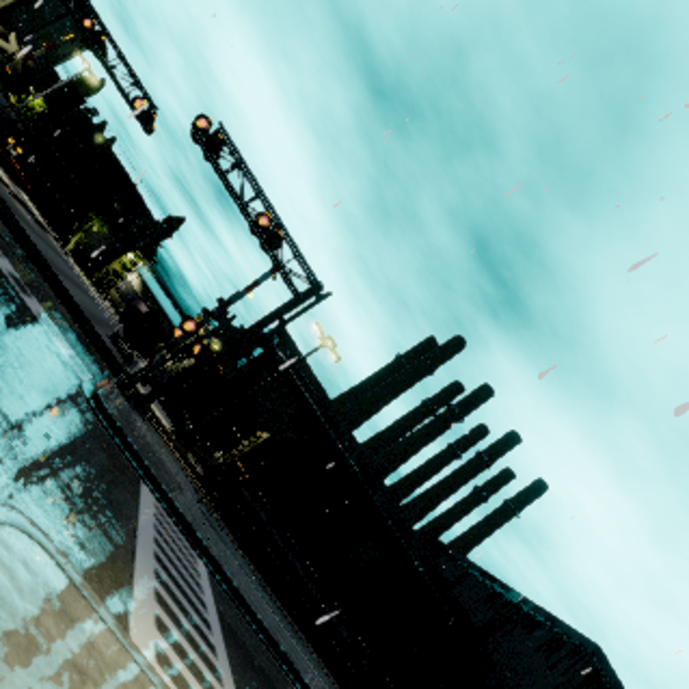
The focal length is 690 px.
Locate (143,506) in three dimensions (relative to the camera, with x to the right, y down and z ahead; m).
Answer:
(-4.41, 3.61, 14.71)

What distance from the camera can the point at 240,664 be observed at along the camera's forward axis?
13.0 metres

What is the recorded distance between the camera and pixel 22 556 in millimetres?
5486

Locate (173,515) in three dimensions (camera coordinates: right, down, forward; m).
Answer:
(-4.51, 4.57, 17.70)

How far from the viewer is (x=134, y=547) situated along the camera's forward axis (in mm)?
11113

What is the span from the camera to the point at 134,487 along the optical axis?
50.5ft

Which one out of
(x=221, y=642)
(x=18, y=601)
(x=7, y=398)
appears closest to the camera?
(x=18, y=601)

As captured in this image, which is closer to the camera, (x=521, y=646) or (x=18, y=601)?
(x=18, y=601)

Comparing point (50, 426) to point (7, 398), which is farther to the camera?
point (50, 426)

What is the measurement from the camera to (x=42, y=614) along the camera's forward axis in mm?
5047

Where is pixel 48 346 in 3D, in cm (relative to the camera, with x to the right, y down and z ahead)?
(-748, 15, 1738)

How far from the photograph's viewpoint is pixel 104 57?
119 ft

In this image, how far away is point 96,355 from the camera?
89.7 ft

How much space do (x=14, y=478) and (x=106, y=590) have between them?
5.72ft

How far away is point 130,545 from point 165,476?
9448 mm

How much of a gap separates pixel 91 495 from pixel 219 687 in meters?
3.60

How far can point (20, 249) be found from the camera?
27.2 metres

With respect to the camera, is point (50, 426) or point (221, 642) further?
point (221, 642)

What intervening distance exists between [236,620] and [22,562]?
39.3ft

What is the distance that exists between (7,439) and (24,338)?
23.1ft

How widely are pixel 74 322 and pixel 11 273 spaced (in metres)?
7.06

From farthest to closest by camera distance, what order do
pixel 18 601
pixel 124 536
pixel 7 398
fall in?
pixel 124 536 > pixel 7 398 > pixel 18 601

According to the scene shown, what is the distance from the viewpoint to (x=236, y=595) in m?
18.1
